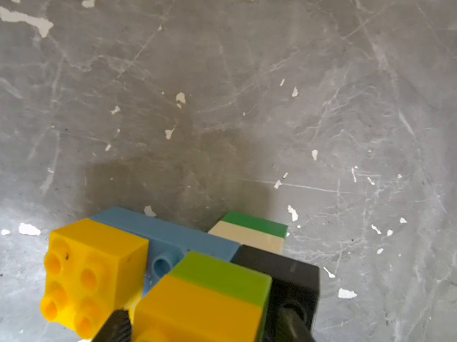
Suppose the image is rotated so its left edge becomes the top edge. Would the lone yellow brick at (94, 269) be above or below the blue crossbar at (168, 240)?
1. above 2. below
1
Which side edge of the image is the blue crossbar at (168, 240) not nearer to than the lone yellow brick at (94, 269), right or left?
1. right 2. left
2
